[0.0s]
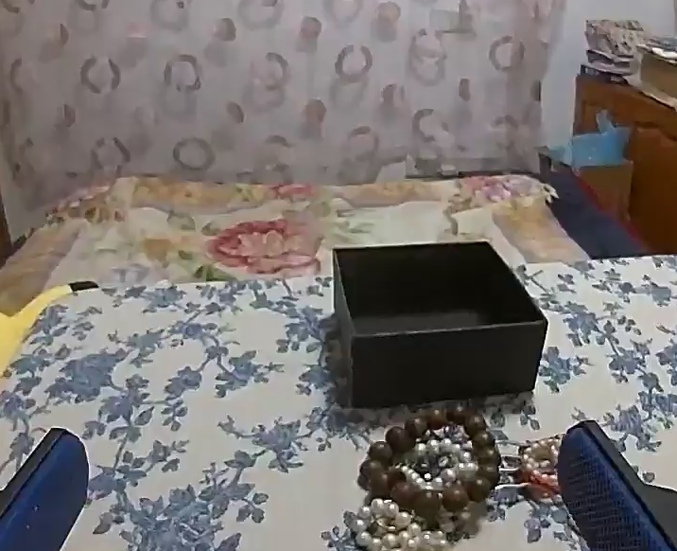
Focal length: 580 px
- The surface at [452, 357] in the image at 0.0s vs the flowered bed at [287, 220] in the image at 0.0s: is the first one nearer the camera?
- Yes.
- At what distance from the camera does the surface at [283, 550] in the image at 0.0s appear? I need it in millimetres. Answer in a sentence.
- The estimated depth of the surface at [283, 550] in the image at 0.0s from the camera is 271 millimetres.
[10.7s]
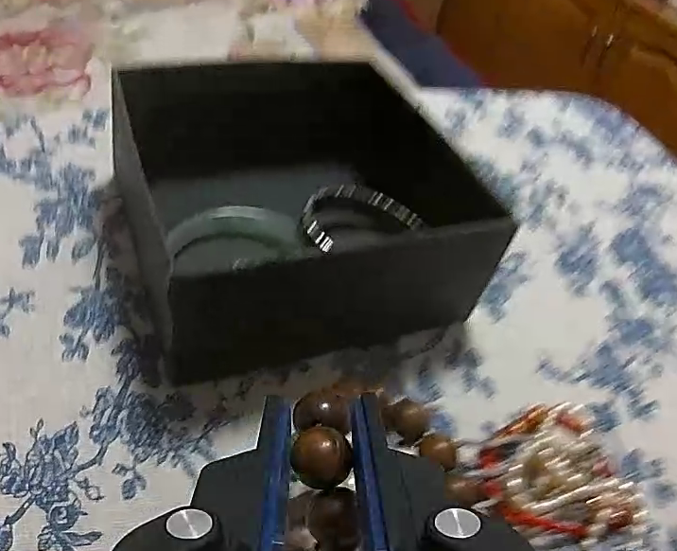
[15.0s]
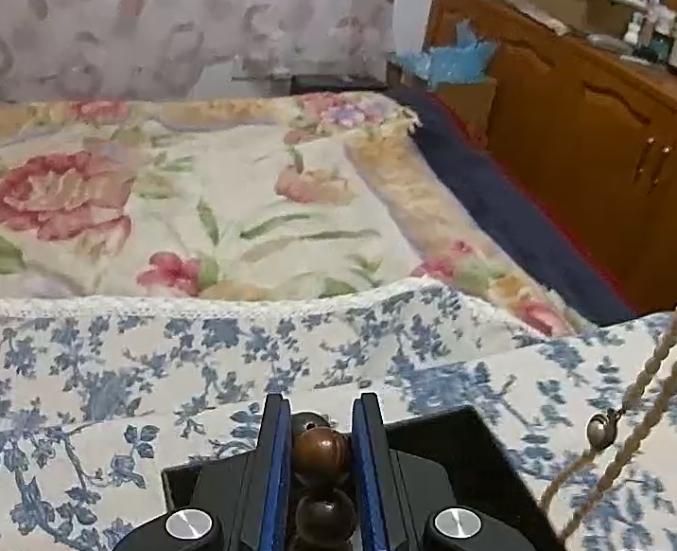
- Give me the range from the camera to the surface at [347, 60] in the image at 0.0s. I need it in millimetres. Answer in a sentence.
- The range from the camera to the surface at [347, 60] in the image at 0.0s is 2115 millimetres.
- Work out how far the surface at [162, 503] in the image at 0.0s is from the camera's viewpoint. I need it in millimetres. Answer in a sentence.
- Measured from the camera, the surface at [162, 503] in the image at 0.0s is 297 millimetres away.
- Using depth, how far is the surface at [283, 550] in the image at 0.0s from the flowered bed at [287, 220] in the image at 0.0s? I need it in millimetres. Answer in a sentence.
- The surface at [283, 550] in the image at 0.0s and the flowered bed at [287, 220] in the image at 0.0s sit about 1162 millimetres from each other.
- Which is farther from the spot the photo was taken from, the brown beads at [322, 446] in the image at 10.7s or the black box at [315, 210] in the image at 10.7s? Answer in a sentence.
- As for the brown beads at [322, 446] in the image at 10.7s and the black box at [315, 210] in the image at 10.7s, the farther away is the black box.
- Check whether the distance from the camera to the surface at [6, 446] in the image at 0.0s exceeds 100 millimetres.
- Yes.
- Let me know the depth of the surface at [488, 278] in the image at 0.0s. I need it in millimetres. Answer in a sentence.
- The surface at [488, 278] in the image at 0.0s is at a depth of 460 millimetres.
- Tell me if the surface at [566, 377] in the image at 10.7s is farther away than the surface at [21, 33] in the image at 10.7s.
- No.
